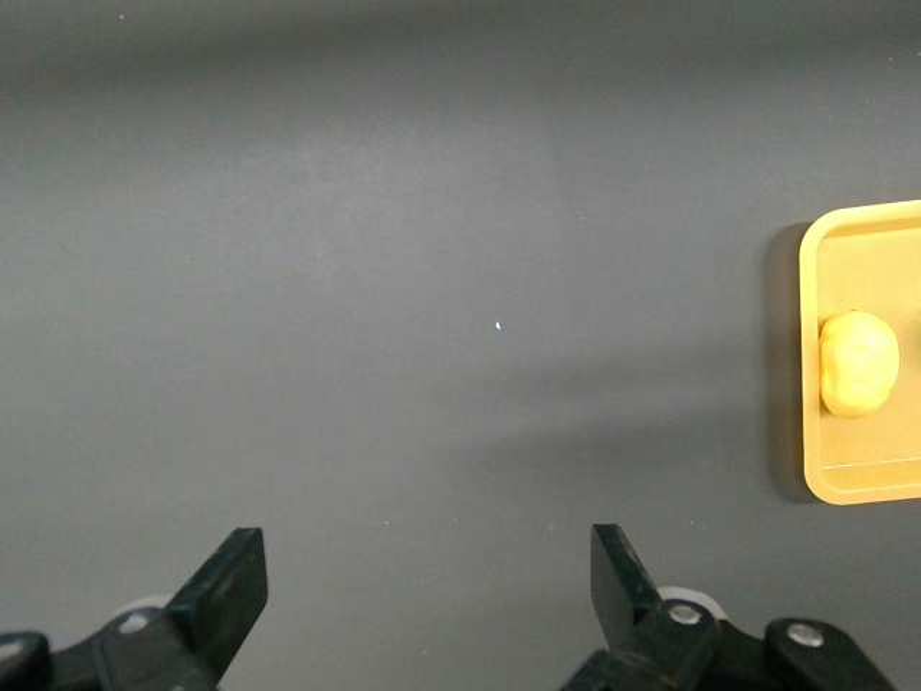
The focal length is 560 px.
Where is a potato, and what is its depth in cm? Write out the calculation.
Position in the image: (859, 364)
Opposite edges: (859, 311), (859, 418)
Apparent span = 418 - 311 = 107 px
Actual span: about 9.1 cm
Depth = focal length * actual span / apparent span = 560 * 9.1 / 107 = 47.6 cm
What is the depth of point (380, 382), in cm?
52.2
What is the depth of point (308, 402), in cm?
52.6
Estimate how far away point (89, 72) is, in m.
0.482
